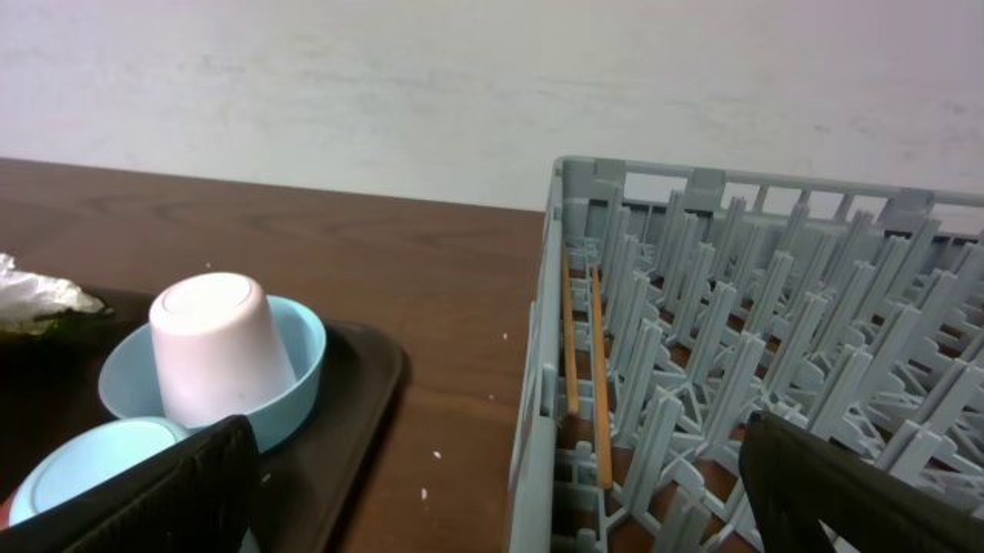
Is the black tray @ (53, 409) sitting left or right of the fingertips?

left

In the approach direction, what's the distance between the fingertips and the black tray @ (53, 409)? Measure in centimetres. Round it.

17 centimetres ahead.

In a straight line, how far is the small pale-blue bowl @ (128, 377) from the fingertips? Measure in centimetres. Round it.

roughly 27 centimetres

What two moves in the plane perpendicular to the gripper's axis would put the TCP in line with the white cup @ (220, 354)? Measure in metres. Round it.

Aligning the claw with the white cup @ (220, 354) in the gripper frame takes 0.14 metres left and 0.07 metres down.

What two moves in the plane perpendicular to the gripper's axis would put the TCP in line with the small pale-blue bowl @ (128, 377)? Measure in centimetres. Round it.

You'd move 20 centimetres left and 10 centimetres down.

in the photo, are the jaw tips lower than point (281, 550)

No.

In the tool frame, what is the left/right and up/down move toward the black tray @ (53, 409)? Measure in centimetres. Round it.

It's 27 centimetres left and 13 centimetres down in the gripper's frame.

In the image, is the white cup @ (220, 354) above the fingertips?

Yes.

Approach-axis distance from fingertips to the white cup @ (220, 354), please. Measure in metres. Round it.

0.14 metres more.

